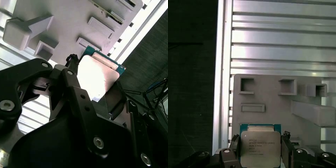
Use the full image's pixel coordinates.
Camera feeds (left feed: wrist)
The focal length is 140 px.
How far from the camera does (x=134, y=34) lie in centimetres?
30.3

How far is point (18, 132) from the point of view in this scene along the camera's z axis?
0.220 ft

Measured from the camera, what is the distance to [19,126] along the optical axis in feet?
1.60

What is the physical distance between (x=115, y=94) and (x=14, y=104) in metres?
0.10

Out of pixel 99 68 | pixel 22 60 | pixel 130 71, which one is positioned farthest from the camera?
pixel 130 71

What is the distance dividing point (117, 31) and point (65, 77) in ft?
0.77

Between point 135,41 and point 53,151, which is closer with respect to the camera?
point 53,151

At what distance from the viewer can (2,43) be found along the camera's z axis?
0.33m

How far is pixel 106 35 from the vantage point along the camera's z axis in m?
0.29

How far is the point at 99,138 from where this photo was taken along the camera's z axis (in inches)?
2.65

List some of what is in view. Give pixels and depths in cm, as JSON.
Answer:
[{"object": "cpu", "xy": [97, 71], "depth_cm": 14.2}]

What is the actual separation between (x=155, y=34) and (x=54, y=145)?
1.24 m

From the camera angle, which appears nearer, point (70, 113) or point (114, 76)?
point (70, 113)

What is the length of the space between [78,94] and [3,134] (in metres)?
0.04

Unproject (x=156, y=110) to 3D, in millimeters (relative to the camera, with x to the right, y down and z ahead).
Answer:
(552, 204, 1049)

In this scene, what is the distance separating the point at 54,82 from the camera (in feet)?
0.36

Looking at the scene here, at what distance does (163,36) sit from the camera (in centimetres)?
108.5

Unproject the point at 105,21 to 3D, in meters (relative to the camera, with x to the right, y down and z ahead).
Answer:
(0.045, -0.129, 0.285)
